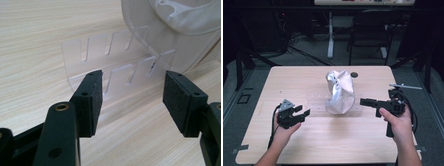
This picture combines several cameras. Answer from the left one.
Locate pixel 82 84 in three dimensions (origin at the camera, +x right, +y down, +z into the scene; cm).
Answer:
(-1.7, 0.1, 9.4)

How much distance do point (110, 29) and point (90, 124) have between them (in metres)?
0.293

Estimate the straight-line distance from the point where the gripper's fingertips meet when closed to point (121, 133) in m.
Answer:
0.114

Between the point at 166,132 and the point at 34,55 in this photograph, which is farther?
the point at 34,55

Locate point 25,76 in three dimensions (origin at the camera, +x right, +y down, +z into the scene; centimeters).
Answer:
(-12.6, -0.9, 23.7)

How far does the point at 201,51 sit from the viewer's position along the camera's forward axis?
178mm

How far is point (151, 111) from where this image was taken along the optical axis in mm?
220

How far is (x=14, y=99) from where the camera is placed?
0.213 metres

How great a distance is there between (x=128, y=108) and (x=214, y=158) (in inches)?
6.24

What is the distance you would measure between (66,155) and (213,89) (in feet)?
0.961

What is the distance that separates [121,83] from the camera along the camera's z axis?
0.653 feet

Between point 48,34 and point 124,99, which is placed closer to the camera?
point 124,99

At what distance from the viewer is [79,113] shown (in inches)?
3.29

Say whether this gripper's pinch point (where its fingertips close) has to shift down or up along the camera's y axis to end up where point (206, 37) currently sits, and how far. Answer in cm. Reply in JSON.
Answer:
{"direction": "up", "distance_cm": 5.0}

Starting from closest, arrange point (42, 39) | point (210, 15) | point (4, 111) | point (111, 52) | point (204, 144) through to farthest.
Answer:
point (204, 144)
point (210, 15)
point (4, 111)
point (111, 52)
point (42, 39)

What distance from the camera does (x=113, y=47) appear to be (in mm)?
236

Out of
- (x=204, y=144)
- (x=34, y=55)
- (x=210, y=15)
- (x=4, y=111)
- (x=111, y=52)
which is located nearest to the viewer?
(x=204, y=144)

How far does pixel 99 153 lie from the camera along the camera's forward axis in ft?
0.588

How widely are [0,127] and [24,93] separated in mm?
50

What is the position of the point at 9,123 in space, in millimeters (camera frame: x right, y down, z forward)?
(-122, 49, 192)

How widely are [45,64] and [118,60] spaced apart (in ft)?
0.399

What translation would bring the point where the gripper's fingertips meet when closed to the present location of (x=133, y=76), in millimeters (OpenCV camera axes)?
(17, -4, 95)

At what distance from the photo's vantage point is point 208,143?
69mm

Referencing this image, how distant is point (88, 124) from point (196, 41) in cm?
17.1

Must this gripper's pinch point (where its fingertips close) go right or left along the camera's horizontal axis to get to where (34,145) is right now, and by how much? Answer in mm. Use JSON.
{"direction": "left", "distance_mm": 47}

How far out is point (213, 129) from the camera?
6.3cm
